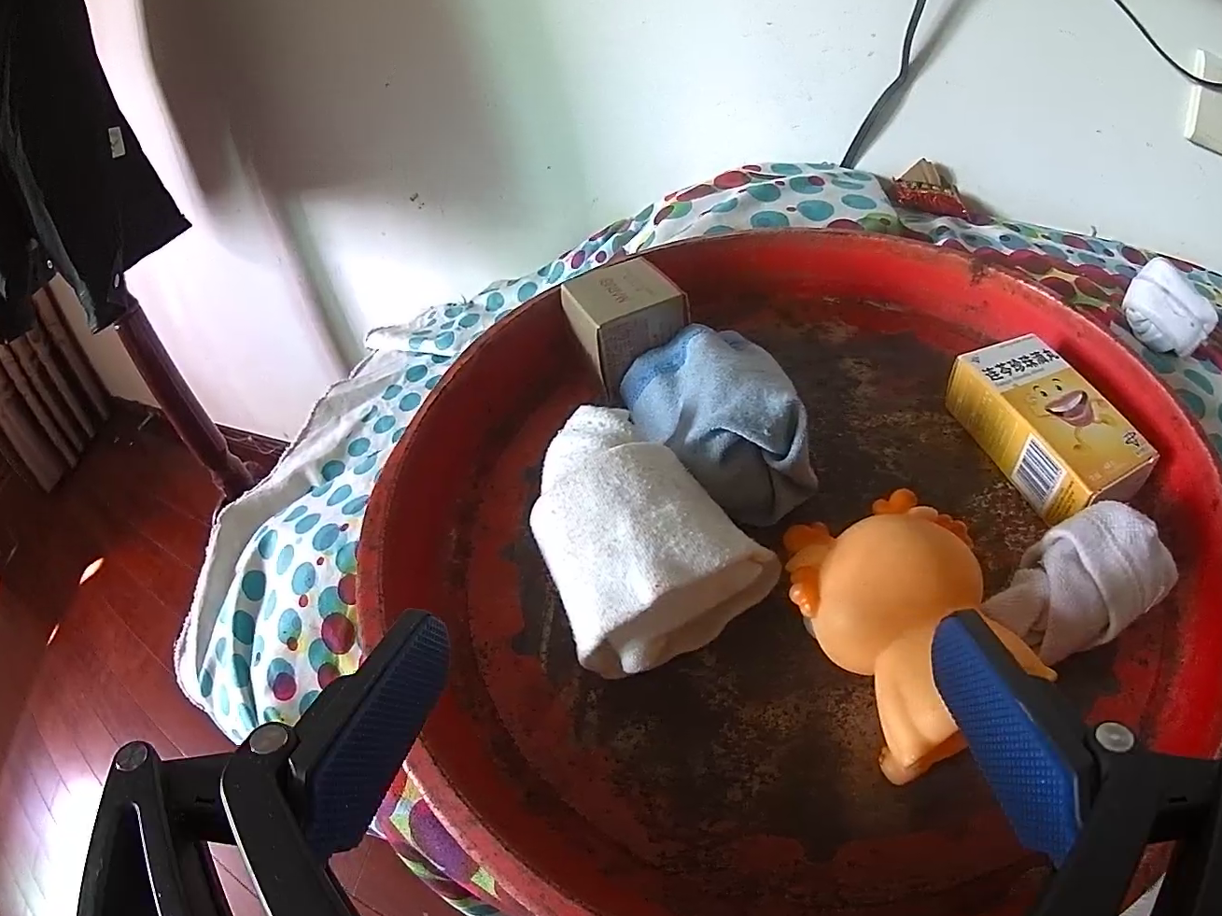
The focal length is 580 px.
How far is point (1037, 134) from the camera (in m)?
0.346
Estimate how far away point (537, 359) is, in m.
0.260
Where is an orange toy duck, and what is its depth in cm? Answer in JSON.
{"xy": [877, 588], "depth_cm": 14.0}
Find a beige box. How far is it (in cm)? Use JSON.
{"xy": [623, 310], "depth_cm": 23.2}
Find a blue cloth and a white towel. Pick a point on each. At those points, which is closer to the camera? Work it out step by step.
Blue cloth: at (705, 394), depth: about 18.7 cm
White towel: at (648, 567), depth: about 14.3 cm
Compare the depths: 14.3 < 18.7
Answer: white towel
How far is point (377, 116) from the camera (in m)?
0.470
